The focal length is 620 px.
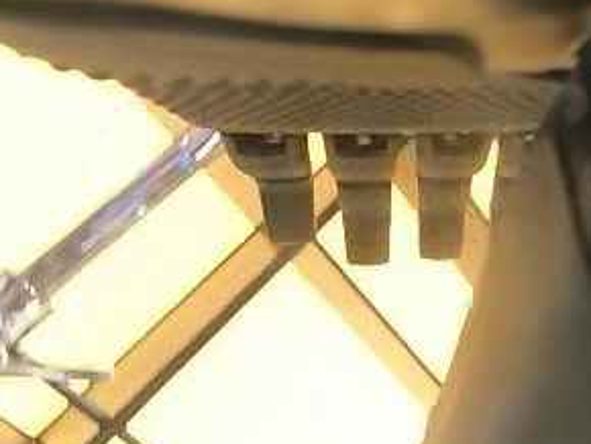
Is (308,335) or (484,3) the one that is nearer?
(484,3)

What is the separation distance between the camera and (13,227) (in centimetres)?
54.6

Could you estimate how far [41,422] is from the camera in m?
0.532

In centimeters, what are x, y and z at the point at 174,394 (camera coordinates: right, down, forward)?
(-10.9, 15.7, 58.1)

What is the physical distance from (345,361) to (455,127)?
1.884 feet

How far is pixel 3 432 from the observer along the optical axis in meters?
0.515

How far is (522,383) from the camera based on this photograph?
0.058m

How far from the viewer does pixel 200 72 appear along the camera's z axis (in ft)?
0.237

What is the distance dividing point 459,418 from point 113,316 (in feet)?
1.739

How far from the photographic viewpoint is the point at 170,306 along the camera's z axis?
1.899ft

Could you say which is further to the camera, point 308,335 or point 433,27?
point 308,335

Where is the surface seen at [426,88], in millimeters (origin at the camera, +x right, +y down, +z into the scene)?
(14, -14, 68)

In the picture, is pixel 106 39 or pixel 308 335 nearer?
pixel 106 39

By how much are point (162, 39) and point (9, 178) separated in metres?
0.519

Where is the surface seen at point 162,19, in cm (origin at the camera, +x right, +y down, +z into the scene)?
(-1.2, -1.8, 6.4)

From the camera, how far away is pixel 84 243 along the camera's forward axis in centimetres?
45.6

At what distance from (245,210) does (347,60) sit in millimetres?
537

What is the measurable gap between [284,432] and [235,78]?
590 mm

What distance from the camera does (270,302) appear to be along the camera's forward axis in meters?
0.607

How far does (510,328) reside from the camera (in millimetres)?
59

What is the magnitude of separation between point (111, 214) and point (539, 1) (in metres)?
0.439
